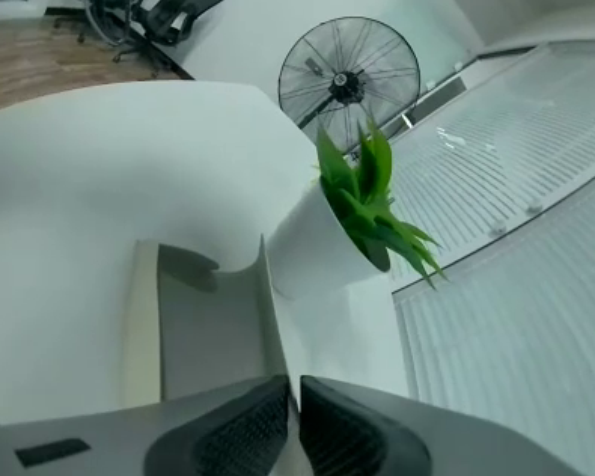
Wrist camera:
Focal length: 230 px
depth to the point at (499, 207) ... 16.9 inches
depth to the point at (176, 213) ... 7.8 inches
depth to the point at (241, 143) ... 14.1 inches
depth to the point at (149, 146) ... 8.3 inches
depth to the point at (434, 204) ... 24.4 inches
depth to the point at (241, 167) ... 12.6 inches
